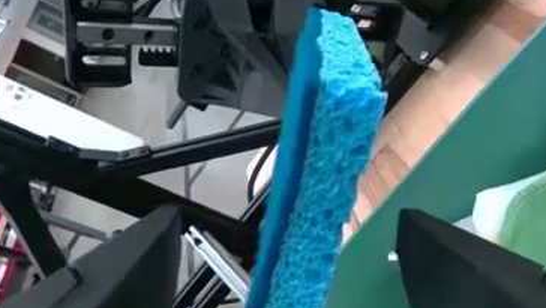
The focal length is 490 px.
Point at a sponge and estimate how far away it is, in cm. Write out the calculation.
Pixel: (311, 158)
Edge pixels: (273, 171), (356, 188)
Span in pixels = √((356 − 273)² + (188 − 171)²) = 85 px
Physical span ≈ 1.4 cm
Depth = focal length × physical span ÷ span in pixels = 490 × 1.4 ÷ 85 = 8.1 cm
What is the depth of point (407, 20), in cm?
53.1
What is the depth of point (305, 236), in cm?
8.0
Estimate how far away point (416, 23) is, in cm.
51.9
